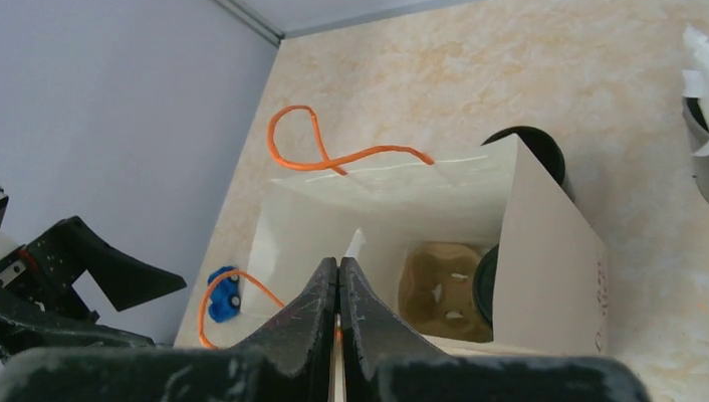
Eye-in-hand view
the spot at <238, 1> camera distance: 36.3 inches.
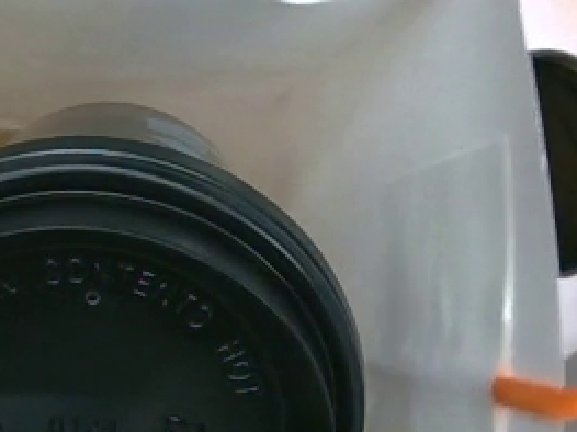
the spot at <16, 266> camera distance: 4.9 inches.
